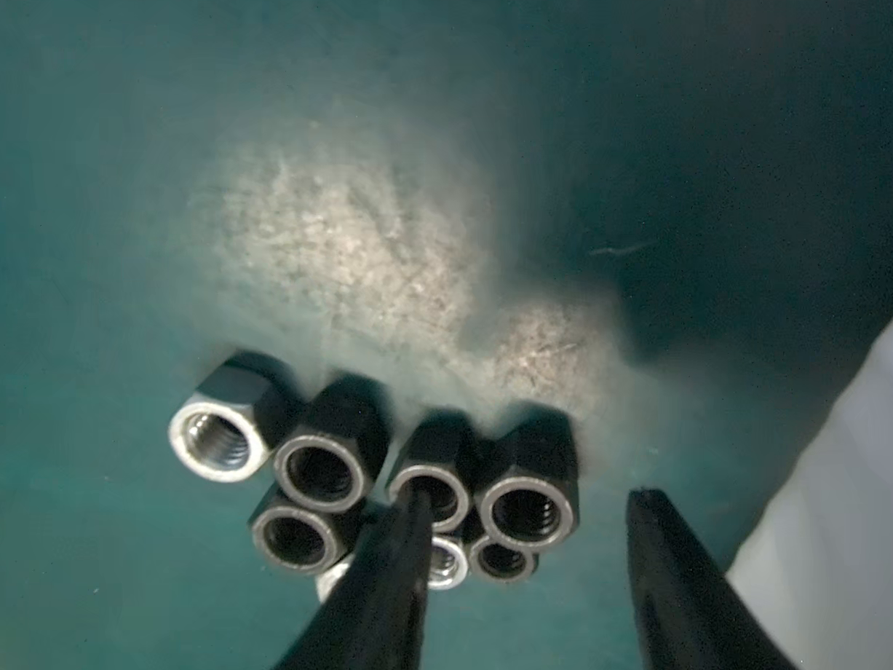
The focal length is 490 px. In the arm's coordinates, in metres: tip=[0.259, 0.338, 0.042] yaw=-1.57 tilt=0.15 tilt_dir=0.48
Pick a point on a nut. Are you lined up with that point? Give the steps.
Nut: pixel (229, 424)
Spot straight below the gripper: (524, 467)
Offset right in the picture ≈ -0.076 m
Offset up in the picture ≈ 0.002 m
Picture right, in the arm's axes = (cos(yaw), sin(yaw)) = (cos(-1.57), sin(-1.57)) = (0.001, -1.000)
Picture up, in the arm's axes = (-sin(yaw), cos(yaw)) = (1.000, 0.001)
Move = offset right × picture right + offset up × picture up = -0.076 × (0.001, -1.000) + 0.002 × (1.000, 0.001) = (0.002, 0.076) m
New position = tip + move = (0.259, 0.338) + (0.002, 0.076) = (0.261, 0.414) m
Length of the move = √(0.002² + 0.076²) = 0.076 m
Lined up (within 0.02 m)? 0.076 ≥ 0.02, so no
